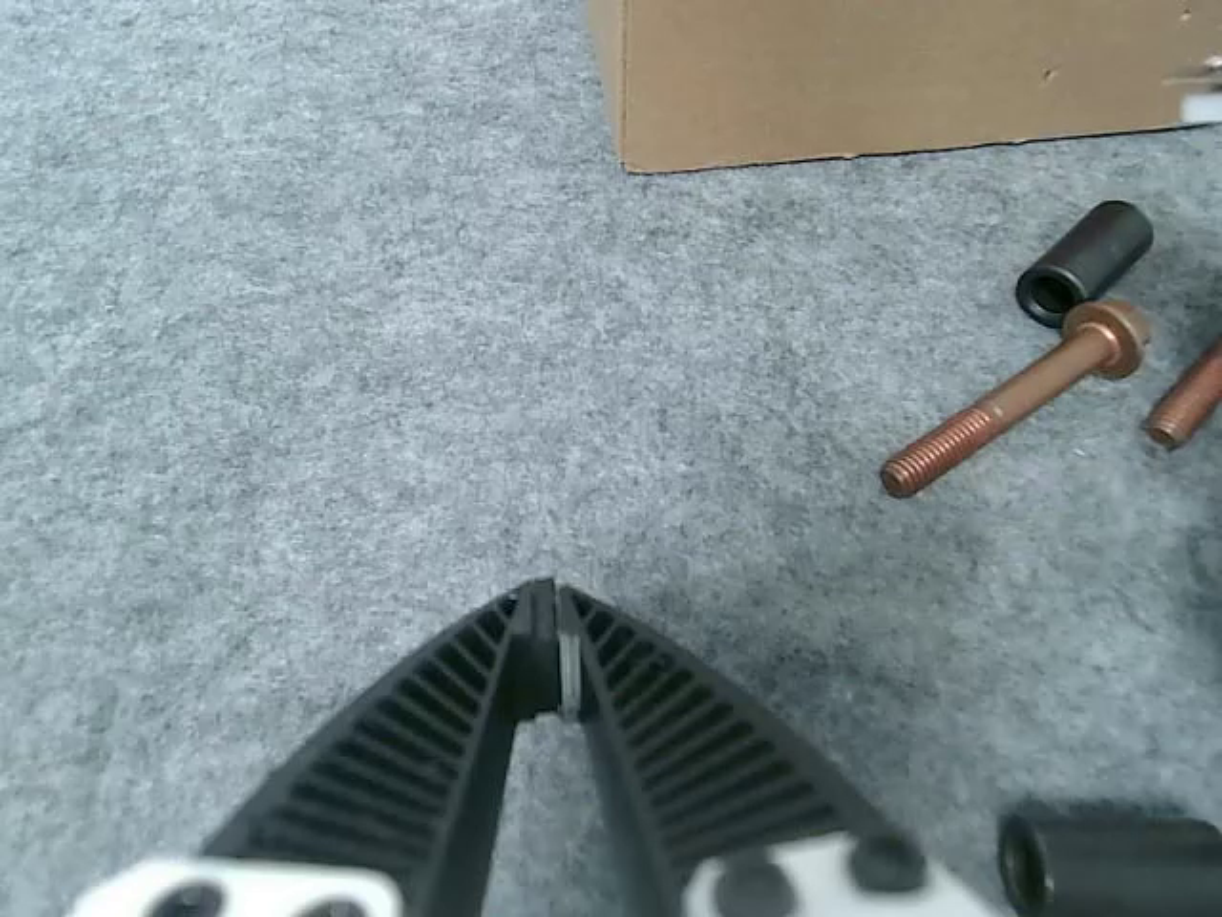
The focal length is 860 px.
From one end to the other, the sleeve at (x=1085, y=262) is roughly 38 mm.
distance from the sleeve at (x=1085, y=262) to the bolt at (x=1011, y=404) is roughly 45 mm
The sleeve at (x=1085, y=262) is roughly 17 mm across.
